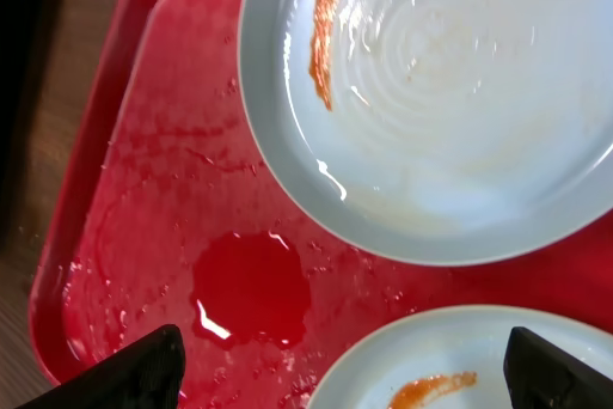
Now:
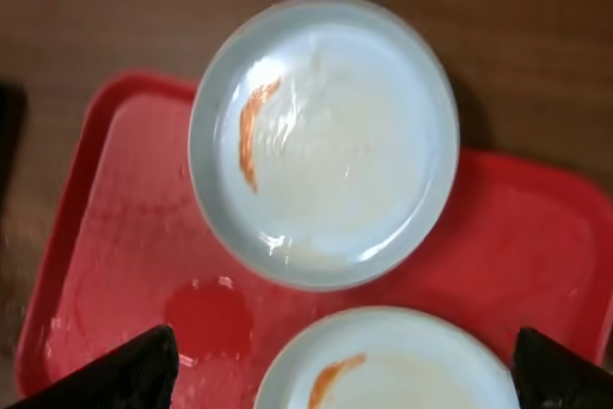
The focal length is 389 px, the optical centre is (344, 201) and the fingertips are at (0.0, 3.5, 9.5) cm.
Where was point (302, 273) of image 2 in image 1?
[388, 237]
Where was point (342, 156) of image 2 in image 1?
[475, 53]
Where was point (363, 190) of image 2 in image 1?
[504, 114]
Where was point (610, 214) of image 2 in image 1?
out of view
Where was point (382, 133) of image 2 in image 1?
[554, 13]
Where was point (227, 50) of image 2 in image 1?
out of view
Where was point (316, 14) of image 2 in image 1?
out of view
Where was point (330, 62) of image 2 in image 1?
out of view
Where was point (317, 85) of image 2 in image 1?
out of view
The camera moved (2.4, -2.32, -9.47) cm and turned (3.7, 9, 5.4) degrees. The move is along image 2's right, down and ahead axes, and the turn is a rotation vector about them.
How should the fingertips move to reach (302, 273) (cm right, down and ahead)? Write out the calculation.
In image 1: (388, 237)
Lens distortion: small
Without the rotation = (388, 237) rotated by (-3.7, -9, -5.4) degrees = (331, 261)
Parallax in x = 331 - 302 = 29 px
Pixels from centre = 331 - 344 = -13 px
Depth = (focal length * move right - pixels from centre * move ahead) / parallax = (389 * 2.4 - (-13) * (-9.47)) / 29 = (933.6 - 123.11) / 29 = 810.49 / 29 = 27.9 cm
Right of the camera = (x - centre x) * depth / focal length = (302 - 344) * 27.9 / 389 = -3.0 cm
Down from the camera = (y - centre y) * depth / focal length = (273 - 201) * 27.9 / 389 = 5.2 cm
Offset = (right, down, depth) - fingertips = (-3.0, 5.2, 27.9) - (0.0, 3.5, 9.5) = (-3.0, 1.7, 18.4) cm
Between the fingers? no
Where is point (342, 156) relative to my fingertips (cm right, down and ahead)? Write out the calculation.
In image 1: (475, 53)
Lens distortion: small
Without the rotation = (475, 53) rotated by (-3.7, -9, -5.4) degrees = (396, 78)
Parallax in y = 78 - 156 = -78 px
Pixels from centre = 78 - 201 = -123 px
Depth = (focal length * move down - pixels from centre * move ahead) / parallax = (389 * (-2.32) - (-123) * (-9.47)) / (-78) = (-902.48 - 1164.81) / (-78) = -2067.29 / (-78) = 26.5 cm
Right of the camera = (x - centre x) * depth / focal length = (342 - 344) * 26.5 / 389 = -0.1 cm
Down from the camera = (y - centre y) * depth / focal length = (156 - 201) * 26.5 / 389 = -3.1 cm
Offset = (right, down, depth) - fingertips = (-0.1, -3.1, 26.5) - (0.0, 3.5, 9.5) = (-0.1, -6.6, 17.0) cm
Between the fingers? no
